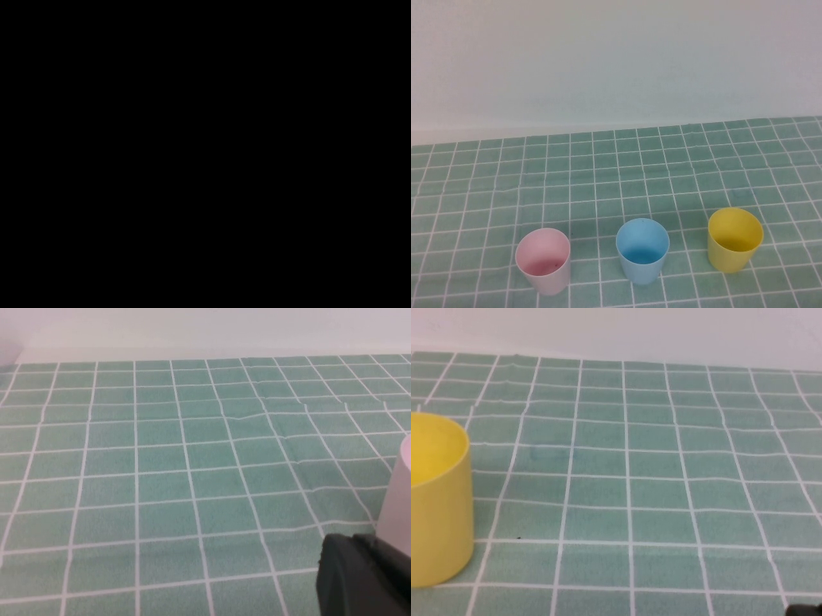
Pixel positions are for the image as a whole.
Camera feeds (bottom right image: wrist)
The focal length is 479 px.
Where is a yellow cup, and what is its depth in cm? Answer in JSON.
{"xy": [420, 500], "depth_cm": 24.7}
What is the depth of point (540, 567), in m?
0.318
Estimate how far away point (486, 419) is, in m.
0.458
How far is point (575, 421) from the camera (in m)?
0.466
